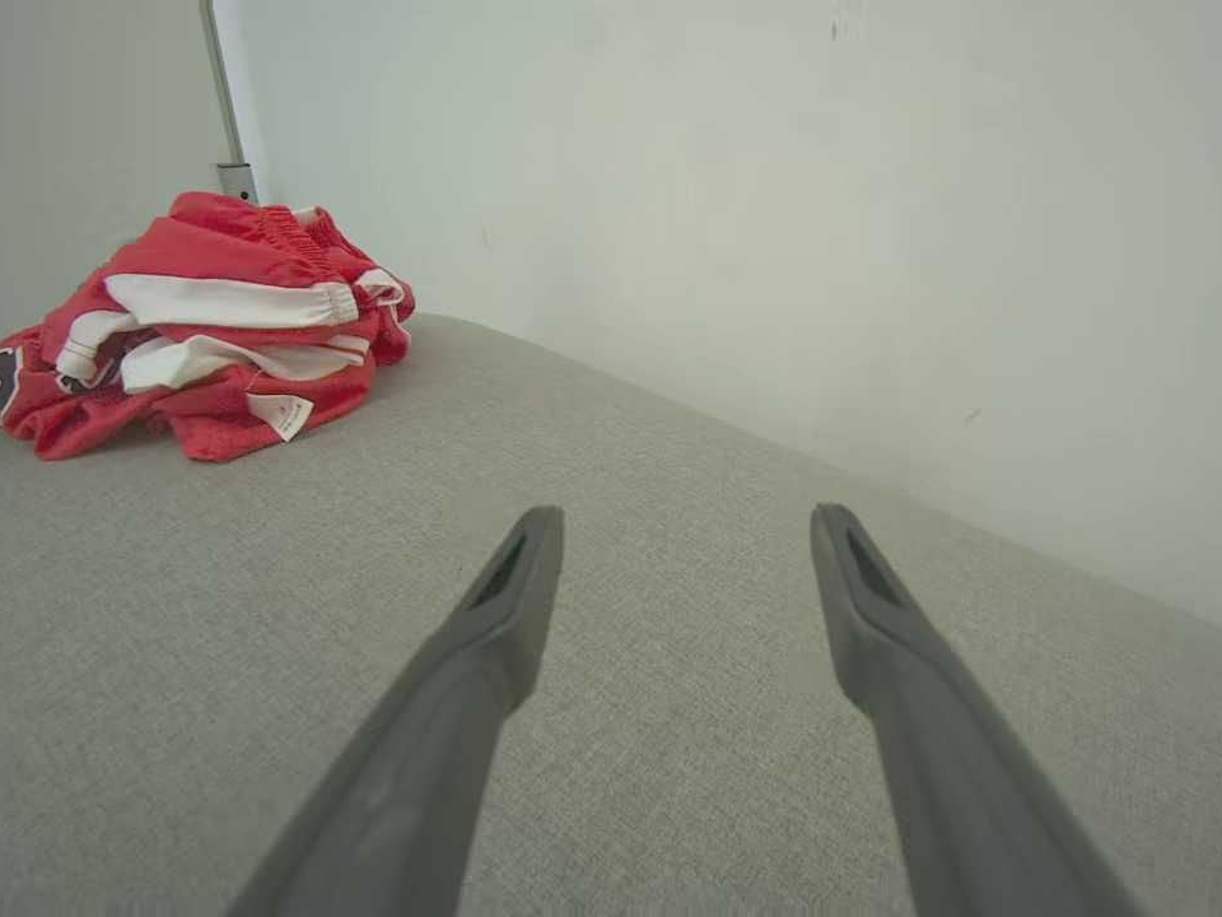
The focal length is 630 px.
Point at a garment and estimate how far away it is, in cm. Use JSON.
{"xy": [197, 331], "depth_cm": 30.4}
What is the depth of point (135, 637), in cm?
21.7
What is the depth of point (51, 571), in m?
0.242
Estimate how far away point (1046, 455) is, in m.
0.463
